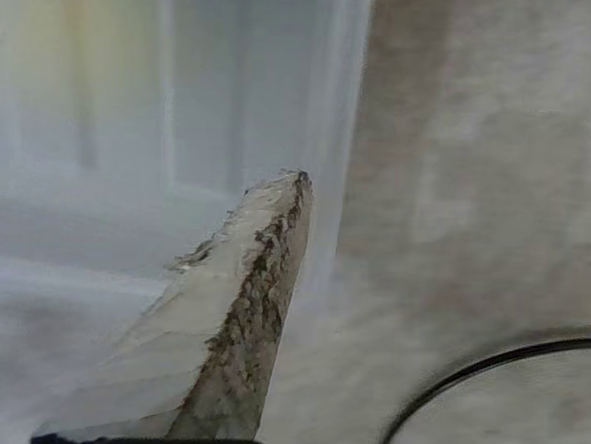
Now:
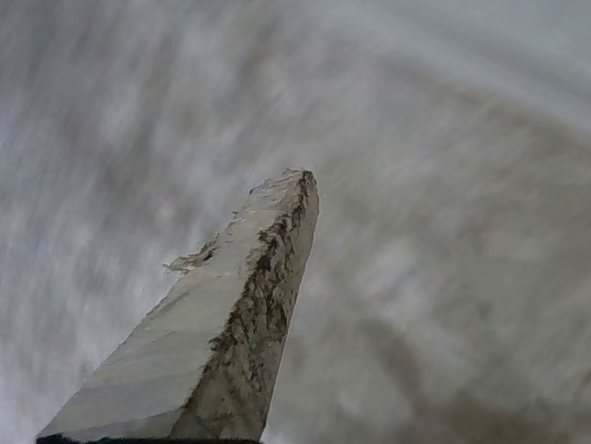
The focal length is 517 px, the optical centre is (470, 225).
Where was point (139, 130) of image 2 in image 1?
out of view
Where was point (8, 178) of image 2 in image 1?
out of view
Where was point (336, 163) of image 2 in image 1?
out of view
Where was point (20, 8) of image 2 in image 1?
out of view
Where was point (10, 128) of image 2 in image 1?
out of view
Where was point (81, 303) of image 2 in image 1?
out of view
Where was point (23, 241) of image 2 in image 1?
out of view
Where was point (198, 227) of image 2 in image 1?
out of view
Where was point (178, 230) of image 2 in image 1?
out of view
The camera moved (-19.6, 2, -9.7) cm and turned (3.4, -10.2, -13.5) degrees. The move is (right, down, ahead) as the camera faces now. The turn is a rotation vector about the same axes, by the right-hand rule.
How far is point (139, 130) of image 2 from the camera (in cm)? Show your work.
Same point in image 1: out of view, so can't triangulate
Depth by eye ≈ 37.5 cm
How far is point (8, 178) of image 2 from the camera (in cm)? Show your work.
Same point in image 1: out of view, so can't triangulate
Depth by eye ≈ 41.6 cm
